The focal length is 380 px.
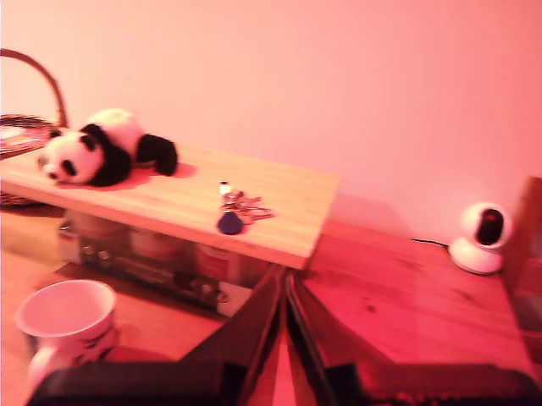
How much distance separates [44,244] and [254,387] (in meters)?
0.656

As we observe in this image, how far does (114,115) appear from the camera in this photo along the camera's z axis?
21.91 inches

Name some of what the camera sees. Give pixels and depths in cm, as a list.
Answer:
- mug (68, 320): 41.0 cm

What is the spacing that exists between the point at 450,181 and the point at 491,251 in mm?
145

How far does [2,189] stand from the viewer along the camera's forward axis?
1.646ft

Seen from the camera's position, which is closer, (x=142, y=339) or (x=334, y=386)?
(x=334, y=386)

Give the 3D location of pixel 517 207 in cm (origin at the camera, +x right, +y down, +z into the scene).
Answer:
(44.1, 0.9, 70.7)

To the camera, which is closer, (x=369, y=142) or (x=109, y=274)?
(x=109, y=274)

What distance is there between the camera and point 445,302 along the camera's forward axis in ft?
1.967

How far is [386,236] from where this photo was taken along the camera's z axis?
0.779 meters

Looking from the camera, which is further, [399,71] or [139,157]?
[399,71]

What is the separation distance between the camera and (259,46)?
0.733 metres

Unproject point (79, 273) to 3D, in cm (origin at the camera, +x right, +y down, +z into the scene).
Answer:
(-28.4, 10.3, 56.0)

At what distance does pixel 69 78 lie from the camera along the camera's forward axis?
88.4cm

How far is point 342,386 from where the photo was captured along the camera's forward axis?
61 mm

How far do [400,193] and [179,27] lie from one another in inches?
21.44

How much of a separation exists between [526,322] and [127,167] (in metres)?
0.647

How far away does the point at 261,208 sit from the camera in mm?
499
